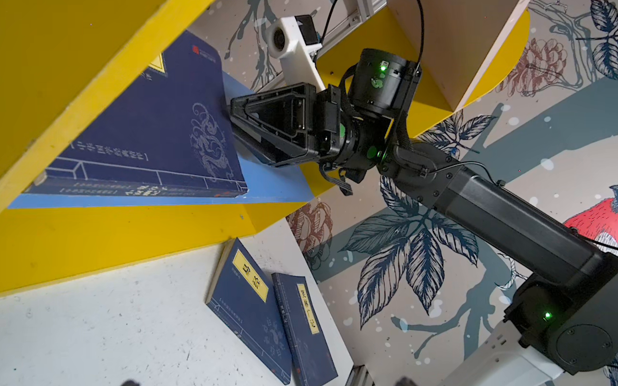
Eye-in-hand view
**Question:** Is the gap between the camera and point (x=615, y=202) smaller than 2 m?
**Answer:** Yes.

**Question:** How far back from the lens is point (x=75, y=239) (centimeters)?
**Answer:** Approximately 27.2 cm.

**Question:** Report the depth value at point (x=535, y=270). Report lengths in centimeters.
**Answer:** I'd say 39.1 cm.

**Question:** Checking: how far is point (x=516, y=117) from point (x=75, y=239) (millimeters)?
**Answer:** Just about 827 mm.

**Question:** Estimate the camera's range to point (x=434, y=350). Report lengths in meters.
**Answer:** I'd say 0.784 m.

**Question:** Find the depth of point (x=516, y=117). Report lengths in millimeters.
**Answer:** Estimated at 756 mm.

